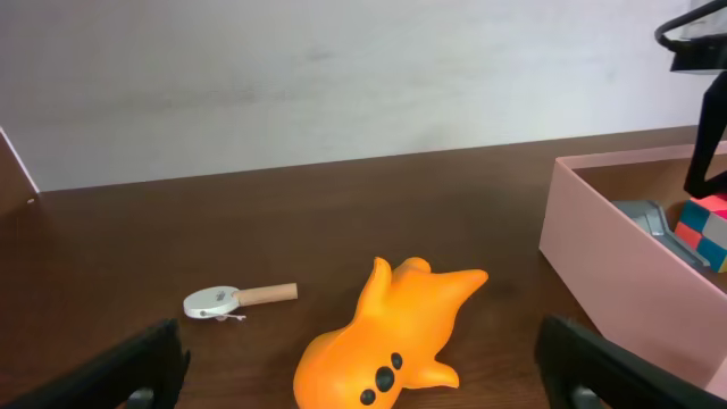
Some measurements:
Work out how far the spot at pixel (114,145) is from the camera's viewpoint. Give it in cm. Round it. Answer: ~59 centimetres
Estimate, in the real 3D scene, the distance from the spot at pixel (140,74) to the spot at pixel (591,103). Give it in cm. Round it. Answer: ~70 centimetres
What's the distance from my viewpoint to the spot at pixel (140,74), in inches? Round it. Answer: ~21 inches
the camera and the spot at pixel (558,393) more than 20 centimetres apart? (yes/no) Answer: No
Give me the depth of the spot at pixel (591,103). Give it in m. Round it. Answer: ~0.59 metres
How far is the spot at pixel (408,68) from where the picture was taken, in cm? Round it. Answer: ~55 centimetres
